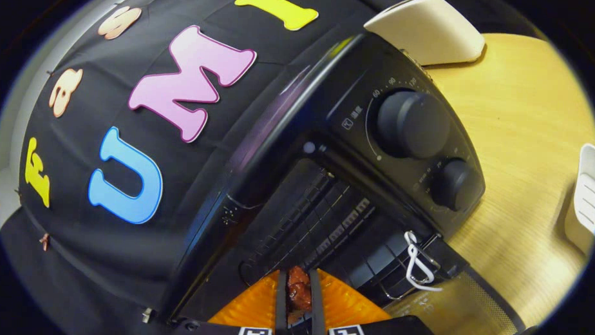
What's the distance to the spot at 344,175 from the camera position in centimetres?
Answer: 10.5 cm.
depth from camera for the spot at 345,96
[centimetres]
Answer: 8.9 cm.
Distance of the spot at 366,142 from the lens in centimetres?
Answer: 9.7 cm.
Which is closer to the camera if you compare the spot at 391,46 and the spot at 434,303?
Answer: The spot at 391,46.
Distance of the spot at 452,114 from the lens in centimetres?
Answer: 10.1 cm.
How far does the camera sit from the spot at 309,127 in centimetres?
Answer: 9.1 cm.
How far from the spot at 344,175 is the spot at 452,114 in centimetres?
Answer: 8.5 cm.
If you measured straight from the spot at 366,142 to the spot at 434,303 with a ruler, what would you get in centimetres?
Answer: 16.2 cm.
